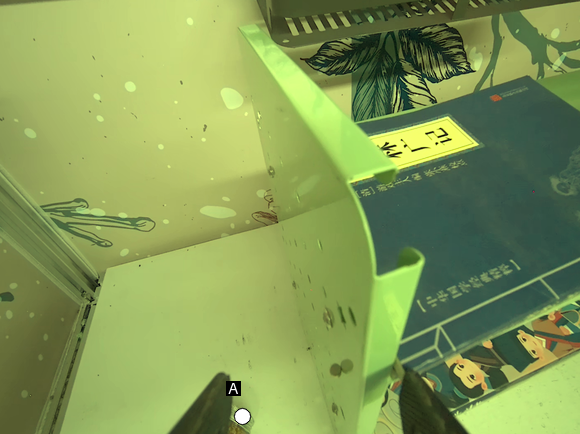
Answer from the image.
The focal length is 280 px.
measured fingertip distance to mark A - 27.4 cm
